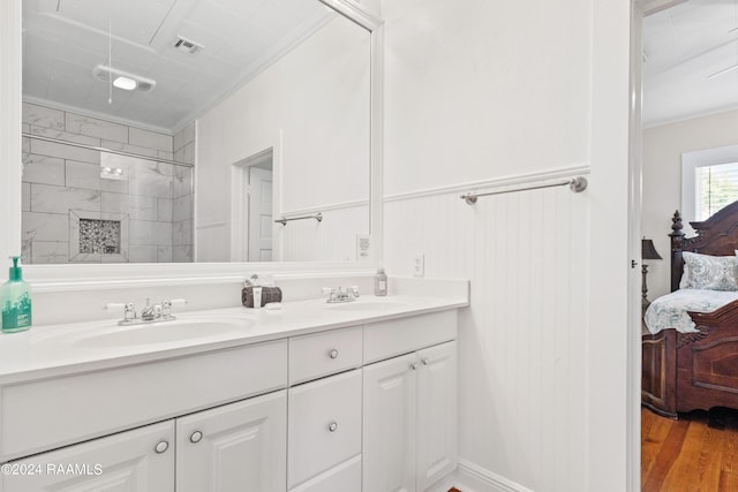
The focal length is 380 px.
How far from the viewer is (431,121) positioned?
192 cm

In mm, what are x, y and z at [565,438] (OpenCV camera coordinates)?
(746, 731, 1430)

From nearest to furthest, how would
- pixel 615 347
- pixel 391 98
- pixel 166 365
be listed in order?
1. pixel 166 365
2. pixel 615 347
3. pixel 391 98

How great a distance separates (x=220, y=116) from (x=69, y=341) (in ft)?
3.49

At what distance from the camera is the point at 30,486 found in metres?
0.73

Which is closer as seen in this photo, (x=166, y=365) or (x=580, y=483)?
(x=166, y=365)

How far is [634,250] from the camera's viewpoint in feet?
4.32

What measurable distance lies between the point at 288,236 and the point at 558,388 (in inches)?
53.3

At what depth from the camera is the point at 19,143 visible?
3.88 ft

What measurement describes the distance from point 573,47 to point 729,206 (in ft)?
11.8

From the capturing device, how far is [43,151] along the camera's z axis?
48.1 inches

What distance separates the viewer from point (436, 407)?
1612 millimetres

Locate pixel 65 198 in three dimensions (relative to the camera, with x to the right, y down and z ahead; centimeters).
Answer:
(-102, -16, 126)

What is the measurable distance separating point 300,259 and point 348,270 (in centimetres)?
30

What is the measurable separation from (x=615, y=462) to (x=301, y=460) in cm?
107

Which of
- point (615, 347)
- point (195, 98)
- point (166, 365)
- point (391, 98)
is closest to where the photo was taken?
point (166, 365)

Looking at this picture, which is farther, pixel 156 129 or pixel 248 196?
pixel 248 196

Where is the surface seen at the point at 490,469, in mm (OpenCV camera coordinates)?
(533, 980, 1649)

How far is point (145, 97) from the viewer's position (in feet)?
4.72

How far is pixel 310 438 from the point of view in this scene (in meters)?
1.17

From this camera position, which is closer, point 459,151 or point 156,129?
point 156,129

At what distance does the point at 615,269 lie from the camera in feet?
4.28

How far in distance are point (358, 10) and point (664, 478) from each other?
2.85 metres
